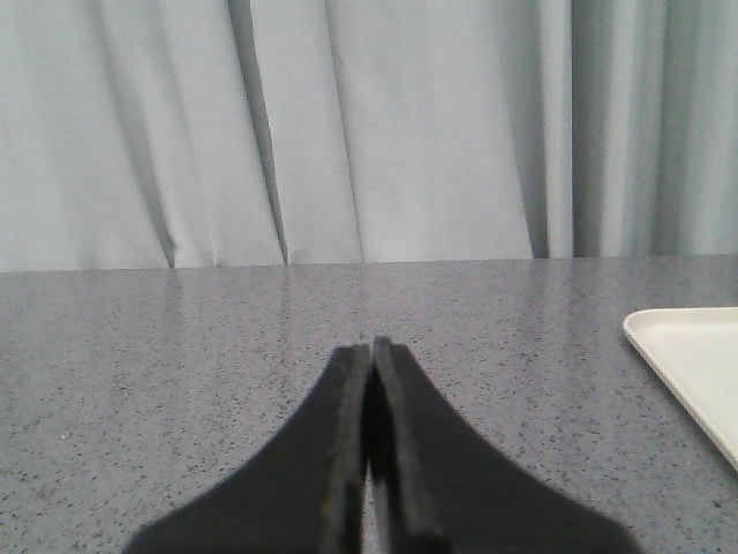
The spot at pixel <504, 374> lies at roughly three hundred seventy-two millimetres from the camera.
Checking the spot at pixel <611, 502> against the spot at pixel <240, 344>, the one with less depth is the spot at pixel <611, 502>.
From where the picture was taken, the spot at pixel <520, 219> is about six hundred twenty-eight millimetres away.
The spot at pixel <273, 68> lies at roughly five hundred eighty-five millimetres from the camera.
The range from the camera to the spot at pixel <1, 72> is six hundred twenty-seven millimetres.
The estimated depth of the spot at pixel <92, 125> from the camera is six hundred thirty-five millimetres.
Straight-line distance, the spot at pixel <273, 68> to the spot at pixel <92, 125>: two hundred twenty-one millimetres.
